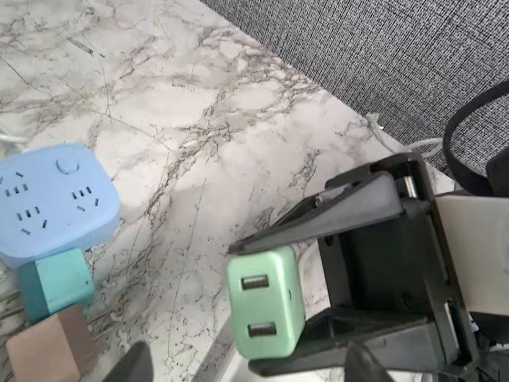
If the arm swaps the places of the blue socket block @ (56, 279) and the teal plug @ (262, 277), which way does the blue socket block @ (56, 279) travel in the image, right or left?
right

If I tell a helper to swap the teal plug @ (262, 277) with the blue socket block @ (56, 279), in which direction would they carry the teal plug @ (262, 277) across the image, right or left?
left

